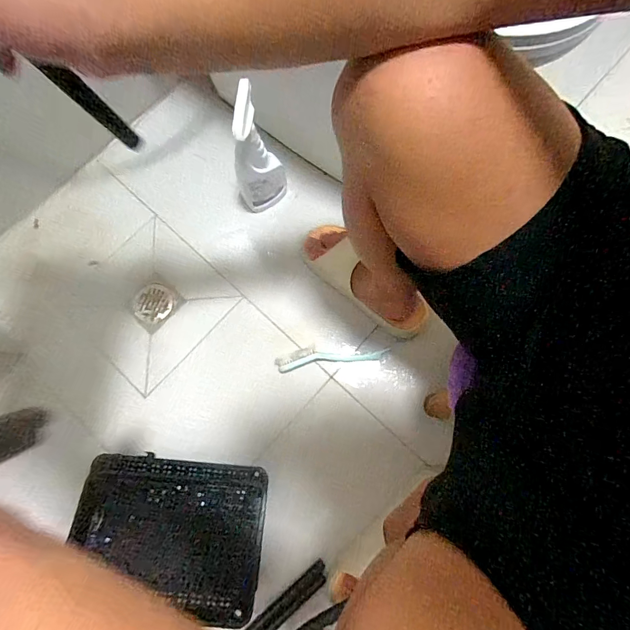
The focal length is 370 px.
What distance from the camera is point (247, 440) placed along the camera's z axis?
0.73m

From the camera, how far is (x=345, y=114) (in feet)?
1.00

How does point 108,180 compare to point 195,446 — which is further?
point 108,180

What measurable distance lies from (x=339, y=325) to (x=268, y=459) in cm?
30.0

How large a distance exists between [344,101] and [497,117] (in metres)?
0.12

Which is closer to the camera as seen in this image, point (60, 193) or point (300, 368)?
point (300, 368)

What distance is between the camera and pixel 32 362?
2.461 ft

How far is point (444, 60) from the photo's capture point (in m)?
0.26

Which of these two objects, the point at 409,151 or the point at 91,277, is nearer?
the point at 409,151

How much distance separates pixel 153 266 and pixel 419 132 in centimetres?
65.6

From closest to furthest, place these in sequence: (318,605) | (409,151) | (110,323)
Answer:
1. (409,151)
2. (318,605)
3. (110,323)

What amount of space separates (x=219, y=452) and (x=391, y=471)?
330mm

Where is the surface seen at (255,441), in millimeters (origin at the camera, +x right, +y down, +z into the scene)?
(-116, 247, 728)

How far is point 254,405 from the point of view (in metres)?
0.74

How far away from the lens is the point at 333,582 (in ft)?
2.11

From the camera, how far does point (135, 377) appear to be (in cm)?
76.2

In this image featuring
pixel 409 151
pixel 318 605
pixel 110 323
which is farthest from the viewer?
pixel 110 323

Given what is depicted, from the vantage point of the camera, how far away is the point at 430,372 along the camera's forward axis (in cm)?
72.6

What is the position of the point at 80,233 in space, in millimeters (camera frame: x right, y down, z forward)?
(-518, -180, 838)

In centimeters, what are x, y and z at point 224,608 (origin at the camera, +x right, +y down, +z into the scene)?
(-14.6, 47.7, 59.9)

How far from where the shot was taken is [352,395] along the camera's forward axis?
740 millimetres

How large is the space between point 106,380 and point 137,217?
365mm

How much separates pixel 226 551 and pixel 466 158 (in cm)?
70.1
